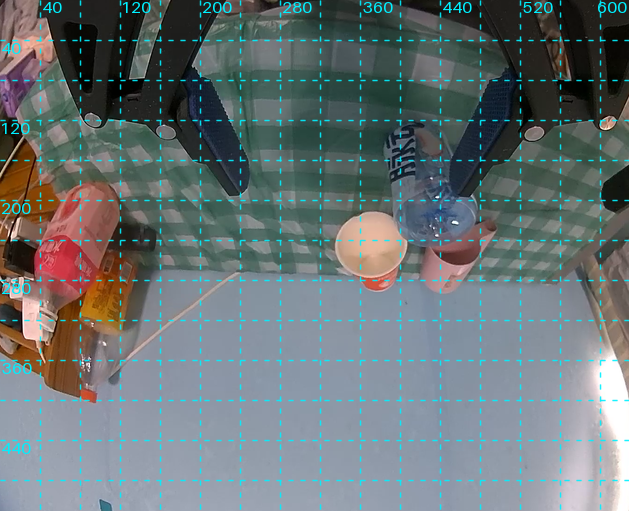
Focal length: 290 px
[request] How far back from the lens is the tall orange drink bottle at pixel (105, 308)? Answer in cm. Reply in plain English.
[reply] Approximately 34.7 centimetres.
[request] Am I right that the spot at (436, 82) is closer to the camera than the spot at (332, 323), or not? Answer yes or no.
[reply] yes
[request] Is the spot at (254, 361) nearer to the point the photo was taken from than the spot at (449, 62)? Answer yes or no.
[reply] no
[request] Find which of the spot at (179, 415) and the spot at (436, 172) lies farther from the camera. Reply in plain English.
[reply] The more distant is the spot at (179, 415).
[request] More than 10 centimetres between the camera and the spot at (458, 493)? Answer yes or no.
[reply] yes
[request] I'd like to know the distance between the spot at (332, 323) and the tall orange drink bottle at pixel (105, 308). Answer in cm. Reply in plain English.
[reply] My estimate is 37.1 centimetres.
